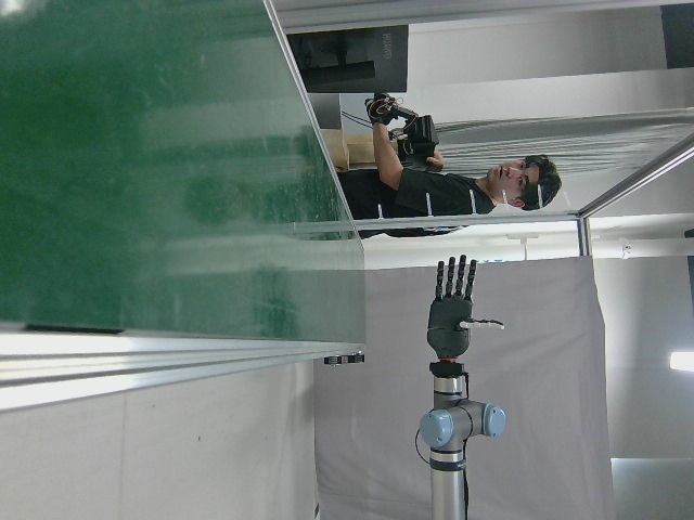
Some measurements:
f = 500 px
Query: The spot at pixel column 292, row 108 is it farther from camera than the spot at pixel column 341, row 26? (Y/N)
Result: N
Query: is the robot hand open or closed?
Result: open, fingers extended
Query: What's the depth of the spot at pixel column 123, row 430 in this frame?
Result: 0.539 m
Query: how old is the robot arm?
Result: can't tell its age from the photo
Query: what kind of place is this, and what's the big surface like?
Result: Looks like a robotics lab or workspace with a large, shiny green tabletop, seen sideways.
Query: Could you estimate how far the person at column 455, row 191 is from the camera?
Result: 1.928 m
